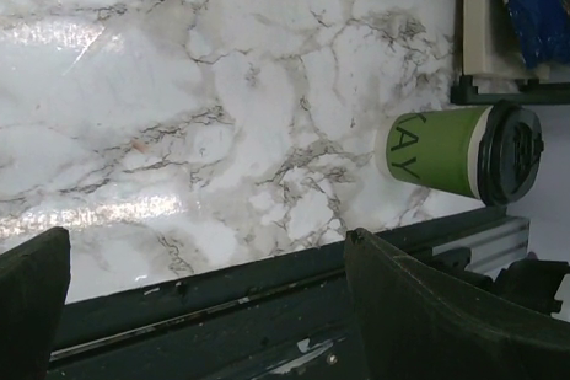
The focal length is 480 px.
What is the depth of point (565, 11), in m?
0.502
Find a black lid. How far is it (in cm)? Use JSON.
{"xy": [512, 146], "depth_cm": 39.0}
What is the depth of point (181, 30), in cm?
30.8
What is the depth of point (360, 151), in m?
0.451
